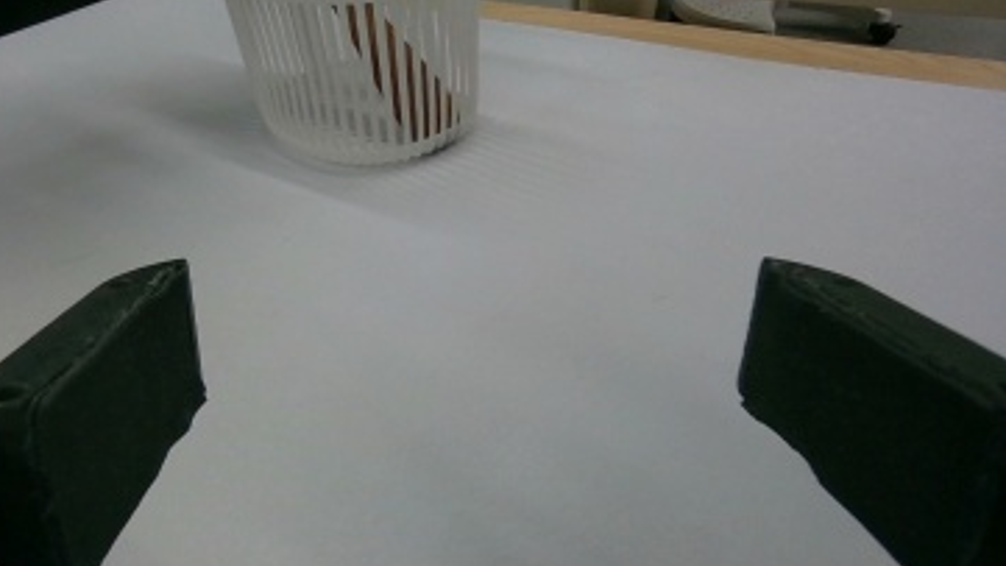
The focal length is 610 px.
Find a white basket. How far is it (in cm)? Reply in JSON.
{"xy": [358, 34], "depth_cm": 25.8}
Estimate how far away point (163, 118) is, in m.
0.38
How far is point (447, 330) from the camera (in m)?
0.22
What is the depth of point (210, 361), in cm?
21.6
